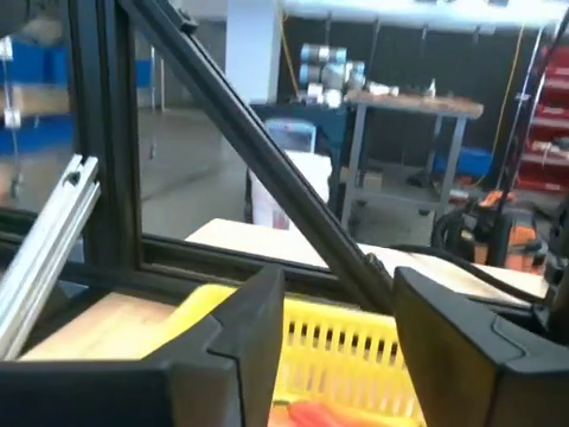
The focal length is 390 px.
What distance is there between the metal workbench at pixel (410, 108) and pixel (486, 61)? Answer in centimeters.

About 208.4 centimeters

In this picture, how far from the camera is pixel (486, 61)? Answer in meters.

About 3.555 meters

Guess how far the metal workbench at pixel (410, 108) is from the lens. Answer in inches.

About 83.0 inches

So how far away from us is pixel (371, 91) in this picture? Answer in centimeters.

About 228.7 centimeters

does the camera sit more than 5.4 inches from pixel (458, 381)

No

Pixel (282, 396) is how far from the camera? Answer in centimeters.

About 21.0 centimeters

